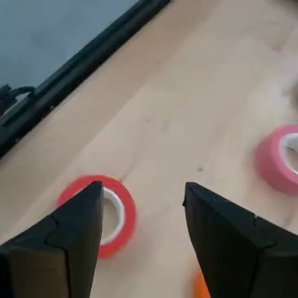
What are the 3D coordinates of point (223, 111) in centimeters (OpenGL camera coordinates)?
(7.6, 3.9, -28.5)

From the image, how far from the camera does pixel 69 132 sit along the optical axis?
0.243 m

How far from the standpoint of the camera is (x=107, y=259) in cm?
20.9

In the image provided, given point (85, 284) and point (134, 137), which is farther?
point (134, 137)

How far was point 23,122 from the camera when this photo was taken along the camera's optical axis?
23.2 centimetres

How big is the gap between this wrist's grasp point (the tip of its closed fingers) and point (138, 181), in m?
0.129

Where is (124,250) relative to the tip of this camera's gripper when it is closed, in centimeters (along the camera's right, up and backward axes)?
(-1.9, -6.3, -10.4)

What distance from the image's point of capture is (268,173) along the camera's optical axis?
0.255m

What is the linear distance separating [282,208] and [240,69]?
15.5 centimetres

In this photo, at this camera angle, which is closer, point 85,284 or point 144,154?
point 85,284

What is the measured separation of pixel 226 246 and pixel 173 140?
7.41 inches

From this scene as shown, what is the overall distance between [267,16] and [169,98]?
19.2cm

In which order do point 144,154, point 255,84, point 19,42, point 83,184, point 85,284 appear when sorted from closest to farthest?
point 85,284 → point 83,184 → point 144,154 → point 19,42 → point 255,84

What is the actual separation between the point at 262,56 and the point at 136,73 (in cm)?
15.3

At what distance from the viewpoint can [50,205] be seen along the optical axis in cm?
21.5

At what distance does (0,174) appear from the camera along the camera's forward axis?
21.6 cm

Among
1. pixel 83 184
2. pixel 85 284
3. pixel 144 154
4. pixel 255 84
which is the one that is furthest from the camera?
pixel 255 84

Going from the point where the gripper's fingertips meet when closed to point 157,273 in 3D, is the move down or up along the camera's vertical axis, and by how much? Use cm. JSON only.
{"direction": "down", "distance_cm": 8.0}

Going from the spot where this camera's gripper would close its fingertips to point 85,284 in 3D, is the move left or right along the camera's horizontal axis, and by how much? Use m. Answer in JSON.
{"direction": "left", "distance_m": 0.017}

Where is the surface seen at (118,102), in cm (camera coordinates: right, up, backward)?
(-3.1, 4.7, -26.6)

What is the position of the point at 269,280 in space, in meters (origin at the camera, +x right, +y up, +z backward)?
(0.025, -0.028, -0.059)

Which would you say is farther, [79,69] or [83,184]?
[79,69]

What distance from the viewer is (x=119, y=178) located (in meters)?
0.236

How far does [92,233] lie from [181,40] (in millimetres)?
281

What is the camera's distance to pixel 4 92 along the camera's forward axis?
0.202 meters

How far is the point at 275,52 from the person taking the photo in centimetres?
33.2

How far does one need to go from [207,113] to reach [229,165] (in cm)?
5.7
